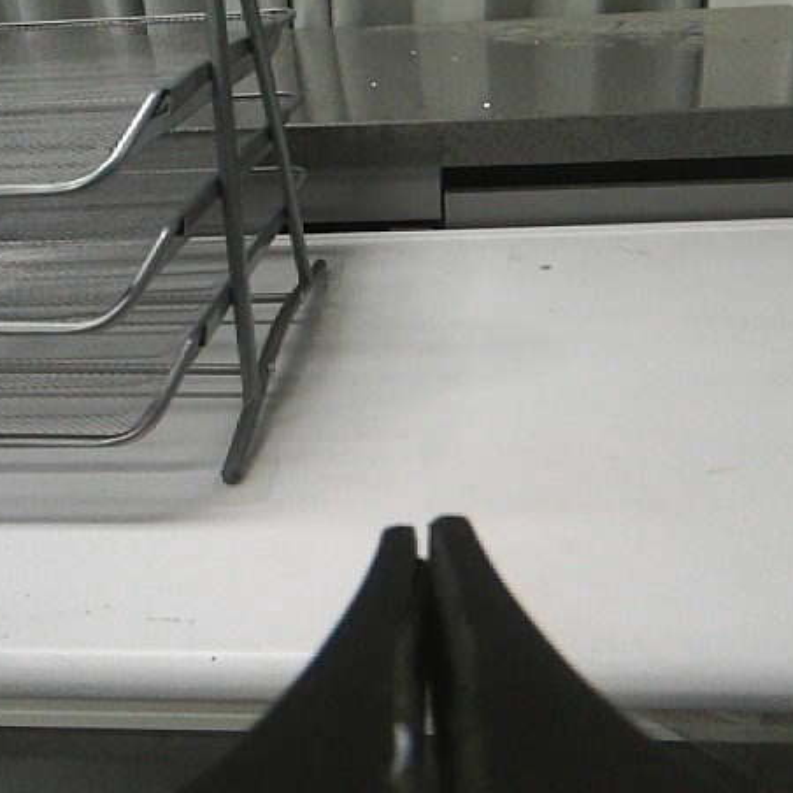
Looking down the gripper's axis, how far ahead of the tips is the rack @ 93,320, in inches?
I'd say 10 inches.
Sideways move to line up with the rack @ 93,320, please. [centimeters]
Just about 15 centimeters left.
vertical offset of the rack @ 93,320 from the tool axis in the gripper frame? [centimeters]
It's 5 centimeters down in the gripper's frame.
